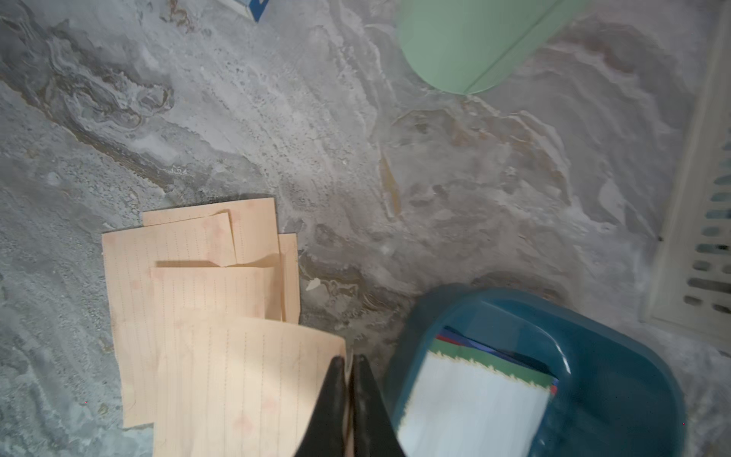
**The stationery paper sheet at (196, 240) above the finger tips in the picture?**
yes

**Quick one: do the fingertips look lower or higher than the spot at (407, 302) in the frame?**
lower

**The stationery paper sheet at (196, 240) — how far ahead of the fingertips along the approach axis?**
approximately 10.7 cm

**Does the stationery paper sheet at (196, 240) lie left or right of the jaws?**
left

